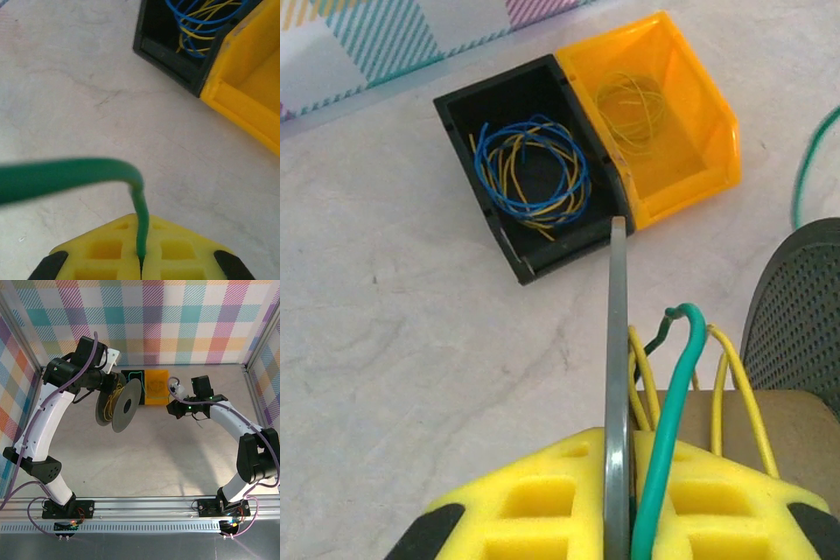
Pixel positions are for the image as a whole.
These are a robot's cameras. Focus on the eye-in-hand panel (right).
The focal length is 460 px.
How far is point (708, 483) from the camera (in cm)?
7.0
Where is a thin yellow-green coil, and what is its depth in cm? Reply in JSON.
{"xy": [639, 111], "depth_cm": 49.7}
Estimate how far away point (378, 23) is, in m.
0.460
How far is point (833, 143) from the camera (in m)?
0.510
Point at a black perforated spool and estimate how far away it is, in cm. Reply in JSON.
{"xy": [837, 338], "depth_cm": 12.5}
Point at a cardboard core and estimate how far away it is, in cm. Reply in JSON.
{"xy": [780, 432], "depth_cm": 12.8}
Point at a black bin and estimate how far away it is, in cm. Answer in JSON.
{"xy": [482, 117], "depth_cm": 44.2}
